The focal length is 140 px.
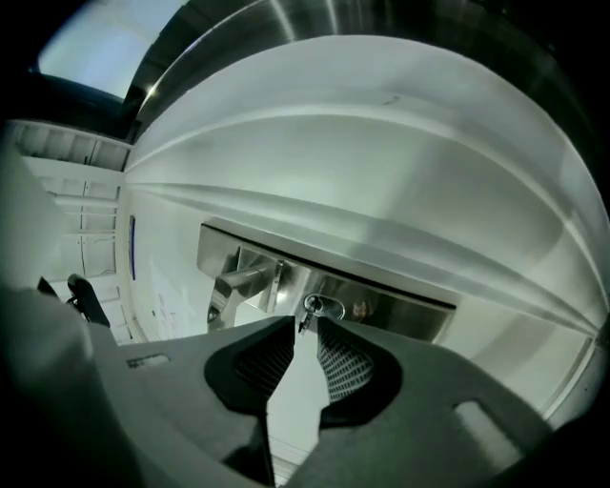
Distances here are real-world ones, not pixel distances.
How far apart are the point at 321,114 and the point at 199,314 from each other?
307 mm

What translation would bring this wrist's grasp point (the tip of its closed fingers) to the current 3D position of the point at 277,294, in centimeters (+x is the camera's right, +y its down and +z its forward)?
(-2.0, -0.4, 2.8)

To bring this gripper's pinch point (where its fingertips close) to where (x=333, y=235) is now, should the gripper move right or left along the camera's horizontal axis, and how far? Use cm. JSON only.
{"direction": "right", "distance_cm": 2.6}

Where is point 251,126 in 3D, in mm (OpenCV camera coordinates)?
(-44, -94, 92)

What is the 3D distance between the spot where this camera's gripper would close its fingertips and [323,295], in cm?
2.7

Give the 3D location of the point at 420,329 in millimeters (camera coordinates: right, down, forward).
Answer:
(98, 73, 92)

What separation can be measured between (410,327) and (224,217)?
0.20 meters

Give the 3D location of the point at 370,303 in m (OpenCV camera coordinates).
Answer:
(0.053, 0.048, 0.106)

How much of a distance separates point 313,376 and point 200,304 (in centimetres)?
20.0

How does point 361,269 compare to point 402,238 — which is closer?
point 402,238

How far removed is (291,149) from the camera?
0.285 ft

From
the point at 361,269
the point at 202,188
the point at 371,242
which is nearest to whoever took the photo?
the point at 371,242

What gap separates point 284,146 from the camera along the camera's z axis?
0.289 ft

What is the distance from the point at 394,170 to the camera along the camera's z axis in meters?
0.07

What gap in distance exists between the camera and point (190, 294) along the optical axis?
207 millimetres

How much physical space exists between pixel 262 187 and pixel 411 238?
0.11 metres

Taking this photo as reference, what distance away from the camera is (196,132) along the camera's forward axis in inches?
4.58

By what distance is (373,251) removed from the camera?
0.304 ft

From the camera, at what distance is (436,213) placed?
0.07 metres

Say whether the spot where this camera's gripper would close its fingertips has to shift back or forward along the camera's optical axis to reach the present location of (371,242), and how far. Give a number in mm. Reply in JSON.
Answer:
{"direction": "back", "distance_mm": 18}

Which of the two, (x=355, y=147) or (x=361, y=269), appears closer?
(x=355, y=147)

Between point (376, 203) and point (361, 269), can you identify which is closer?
point (376, 203)

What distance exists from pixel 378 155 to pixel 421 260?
7.1cm

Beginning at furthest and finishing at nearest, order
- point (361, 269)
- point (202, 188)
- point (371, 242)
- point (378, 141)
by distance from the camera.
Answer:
point (202, 188) > point (361, 269) > point (371, 242) > point (378, 141)

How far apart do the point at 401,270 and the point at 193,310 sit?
0.31m

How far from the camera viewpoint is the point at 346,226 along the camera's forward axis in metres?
0.09

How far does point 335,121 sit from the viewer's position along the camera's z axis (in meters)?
0.07
